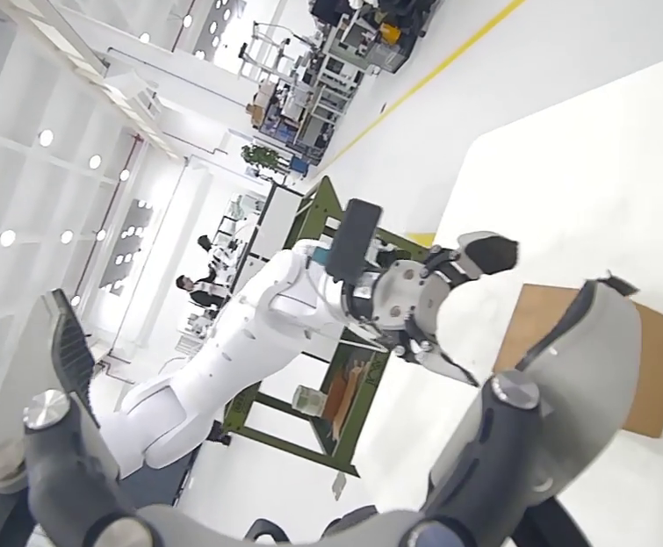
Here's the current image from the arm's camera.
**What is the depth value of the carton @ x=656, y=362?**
29.6cm.

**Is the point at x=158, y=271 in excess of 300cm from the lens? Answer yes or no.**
Yes.

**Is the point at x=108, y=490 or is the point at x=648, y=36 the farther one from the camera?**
The point at x=648, y=36.

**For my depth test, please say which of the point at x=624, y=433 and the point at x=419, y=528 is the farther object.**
The point at x=624, y=433.

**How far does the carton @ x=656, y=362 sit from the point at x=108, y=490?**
35.0cm.

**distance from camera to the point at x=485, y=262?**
37.7cm.

